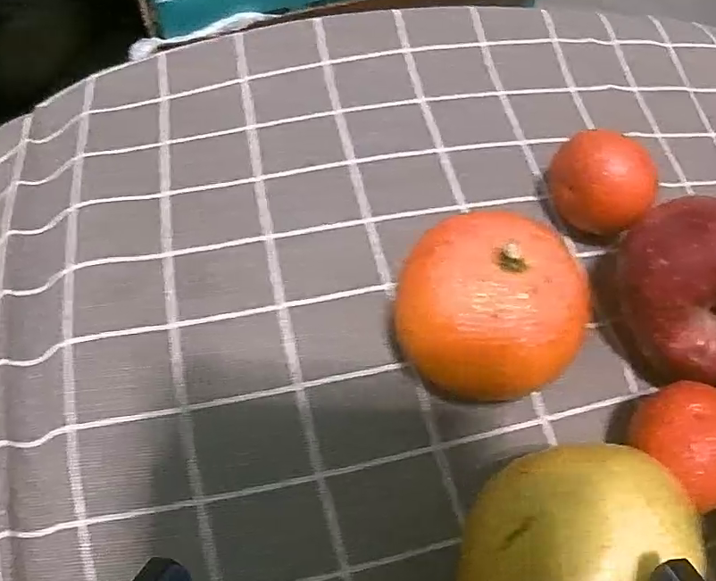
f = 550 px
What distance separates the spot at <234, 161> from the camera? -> 235 millimeters
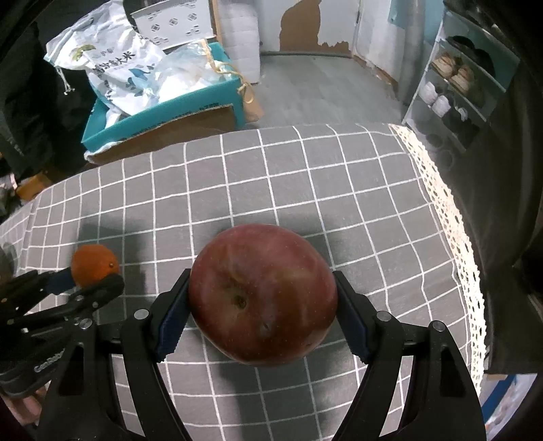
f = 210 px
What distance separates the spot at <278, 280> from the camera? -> 76 millimeters
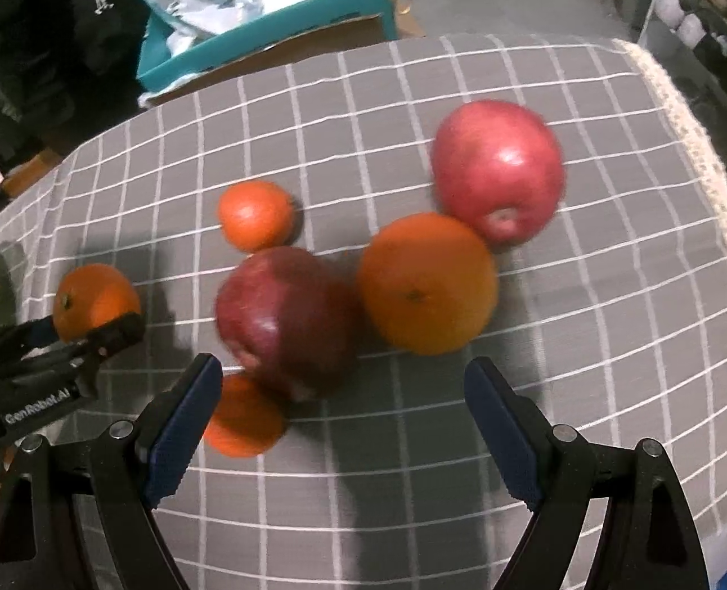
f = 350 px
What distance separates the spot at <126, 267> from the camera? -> 220 millimeters
